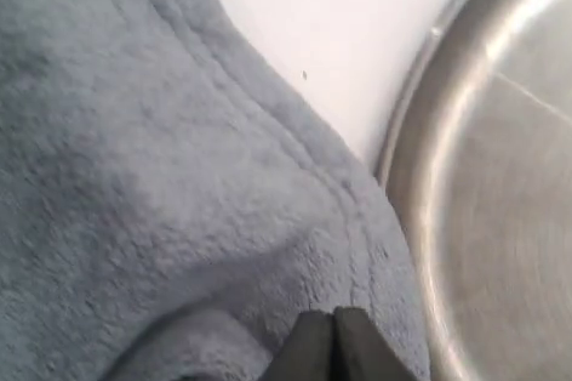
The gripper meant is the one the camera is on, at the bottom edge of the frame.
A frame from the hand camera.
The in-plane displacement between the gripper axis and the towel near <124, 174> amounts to 4.8 cm to the left and 3.3 cm up.
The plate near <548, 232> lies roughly 12.2 cm from the fingertips.
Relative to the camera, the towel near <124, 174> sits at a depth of 13.8 cm.
